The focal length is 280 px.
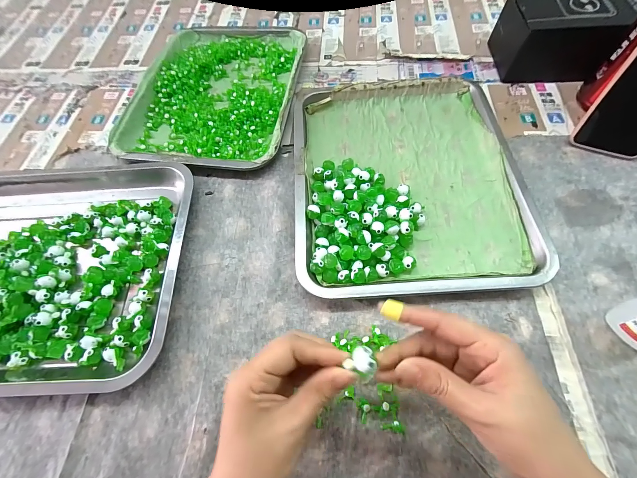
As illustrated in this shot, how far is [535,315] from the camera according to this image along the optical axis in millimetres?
279

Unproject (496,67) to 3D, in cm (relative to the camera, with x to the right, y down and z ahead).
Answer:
(27.4, -26.3, 43.8)

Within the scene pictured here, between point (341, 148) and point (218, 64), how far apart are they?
0.27 meters

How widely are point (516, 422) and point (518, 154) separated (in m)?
0.33

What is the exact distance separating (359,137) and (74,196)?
0.39 meters

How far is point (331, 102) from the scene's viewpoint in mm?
416

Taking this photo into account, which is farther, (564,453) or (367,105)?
(367,105)

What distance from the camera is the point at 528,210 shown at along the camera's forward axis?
30.9cm

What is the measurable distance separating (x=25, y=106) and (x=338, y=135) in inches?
20.63

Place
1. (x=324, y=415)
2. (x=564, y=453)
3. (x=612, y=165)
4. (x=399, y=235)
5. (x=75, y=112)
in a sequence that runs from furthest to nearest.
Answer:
(x=75, y=112) > (x=612, y=165) > (x=399, y=235) > (x=324, y=415) > (x=564, y=453)

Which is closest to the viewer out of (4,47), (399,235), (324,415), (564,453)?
(564,453)

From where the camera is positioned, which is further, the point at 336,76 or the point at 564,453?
the point at 336,76

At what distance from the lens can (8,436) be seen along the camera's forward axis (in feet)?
0.85

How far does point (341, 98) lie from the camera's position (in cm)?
41.4

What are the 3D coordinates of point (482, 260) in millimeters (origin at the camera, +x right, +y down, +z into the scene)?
(175, 23, 303)

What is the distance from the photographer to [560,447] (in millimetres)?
148

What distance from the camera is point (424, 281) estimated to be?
0.28 meters

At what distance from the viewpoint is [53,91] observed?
482mm

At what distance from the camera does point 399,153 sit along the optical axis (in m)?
0.38

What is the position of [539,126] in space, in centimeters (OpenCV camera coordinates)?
(29.7, -15.2, 38.3)

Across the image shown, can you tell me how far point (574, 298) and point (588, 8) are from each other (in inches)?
14.89

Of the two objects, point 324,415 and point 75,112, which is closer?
point 324,415

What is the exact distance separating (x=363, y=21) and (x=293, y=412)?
0.61 m
